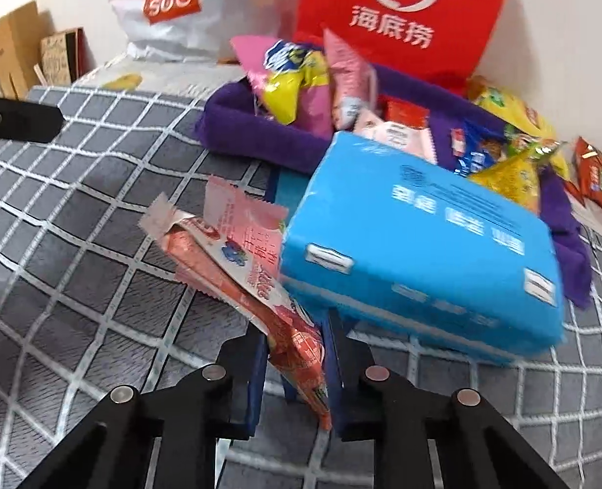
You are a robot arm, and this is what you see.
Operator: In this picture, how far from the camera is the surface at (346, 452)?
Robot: Close to 117 millimeters.
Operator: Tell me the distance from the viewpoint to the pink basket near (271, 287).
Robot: There isn't a pink basket in this view.
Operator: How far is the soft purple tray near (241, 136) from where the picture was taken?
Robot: Estimated at 198 millimeters.
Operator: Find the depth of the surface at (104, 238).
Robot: Approximately 165 millimeters.
